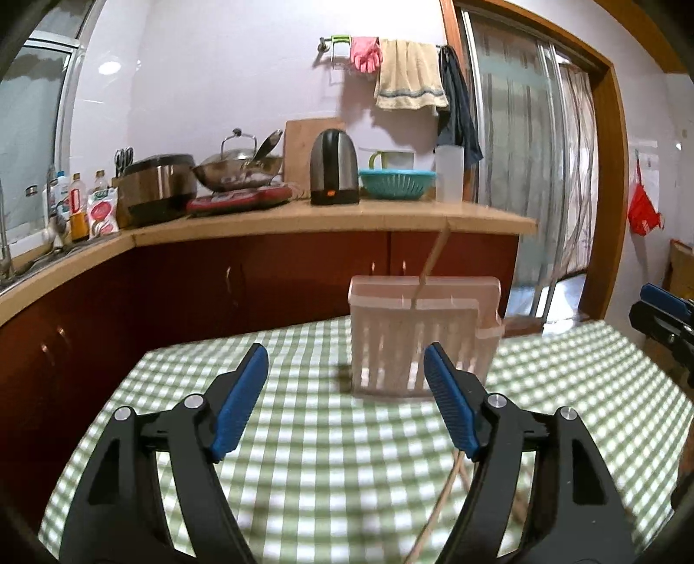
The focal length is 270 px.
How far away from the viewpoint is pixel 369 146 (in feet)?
3.397

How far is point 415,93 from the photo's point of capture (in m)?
0.862

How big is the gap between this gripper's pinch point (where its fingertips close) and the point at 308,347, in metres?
0.327

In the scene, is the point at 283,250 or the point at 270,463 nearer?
the point at 270,463

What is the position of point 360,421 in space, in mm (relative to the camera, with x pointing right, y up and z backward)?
(17, -168, -287)

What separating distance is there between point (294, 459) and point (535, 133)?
6.281ft

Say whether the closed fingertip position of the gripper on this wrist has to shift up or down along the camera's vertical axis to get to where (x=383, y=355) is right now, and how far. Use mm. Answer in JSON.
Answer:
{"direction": "down", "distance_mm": 50}

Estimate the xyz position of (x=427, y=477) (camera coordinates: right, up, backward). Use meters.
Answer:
(0.081, -0.198, -0.206)

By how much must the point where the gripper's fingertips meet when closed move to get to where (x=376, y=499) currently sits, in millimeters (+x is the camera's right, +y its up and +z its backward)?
(28, -172, -57)

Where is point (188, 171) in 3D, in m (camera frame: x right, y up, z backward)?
(-0.561, 0.387, -0.774)

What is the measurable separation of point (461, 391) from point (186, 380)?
1.311 ft

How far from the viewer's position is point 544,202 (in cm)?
130.7

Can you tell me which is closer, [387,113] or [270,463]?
[270,463]

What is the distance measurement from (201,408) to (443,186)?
995 millimetres

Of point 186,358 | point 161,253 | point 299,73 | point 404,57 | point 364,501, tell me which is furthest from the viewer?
point 299,73

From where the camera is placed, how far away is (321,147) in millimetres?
654

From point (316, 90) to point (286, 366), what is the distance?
110.3 cm

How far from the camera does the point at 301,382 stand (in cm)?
35.0

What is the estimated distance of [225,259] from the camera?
623 mm

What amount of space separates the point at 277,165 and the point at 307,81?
1.611 feet

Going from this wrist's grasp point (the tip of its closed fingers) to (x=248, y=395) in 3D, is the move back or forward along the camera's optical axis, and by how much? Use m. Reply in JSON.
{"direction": "back", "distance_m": 0.040}

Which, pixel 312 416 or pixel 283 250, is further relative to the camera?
pixel 283 250

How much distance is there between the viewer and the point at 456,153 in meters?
0.823

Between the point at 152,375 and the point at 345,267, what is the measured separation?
47.6cm

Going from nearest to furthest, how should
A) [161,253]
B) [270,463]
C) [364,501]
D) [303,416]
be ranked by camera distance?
[364,501]
[270,463]
[303,416]
[161,253]

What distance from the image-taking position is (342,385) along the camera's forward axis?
13.67 inches

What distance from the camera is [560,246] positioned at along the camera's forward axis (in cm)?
128.3
